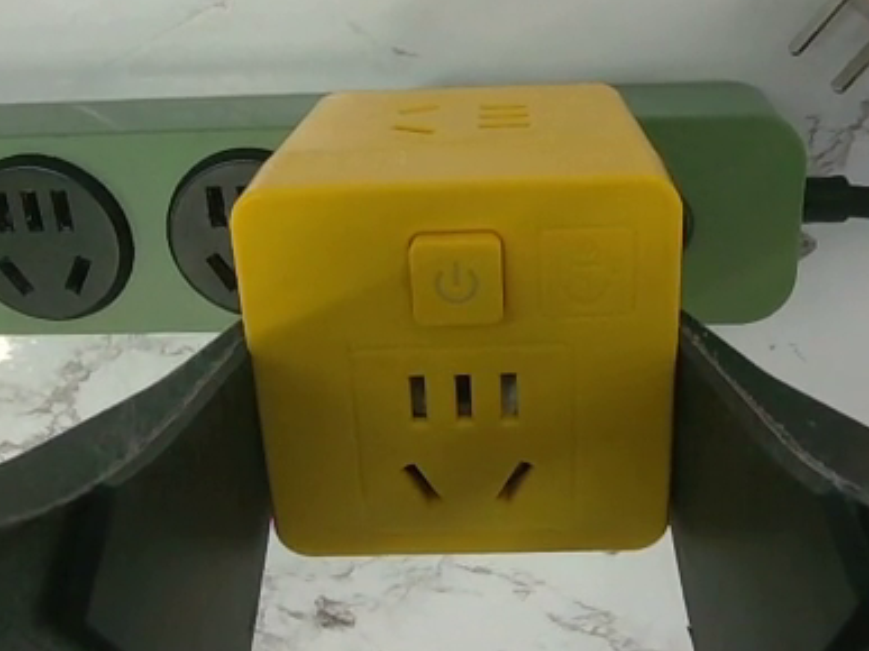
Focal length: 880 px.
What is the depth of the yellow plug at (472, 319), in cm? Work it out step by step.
Real size: about 5.8 cm
Edge pixels: (245, 324), (676, 315)
Size in pixels = sqrt((676 - 245)^2 + (324 - 315)^2) = 431 px
Depth = focal length * real size / size in pixels = 880 * 5.8 / 431 = 11.8 cm
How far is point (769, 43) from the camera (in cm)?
19.1
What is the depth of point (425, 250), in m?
0.11
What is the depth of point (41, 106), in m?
0.20
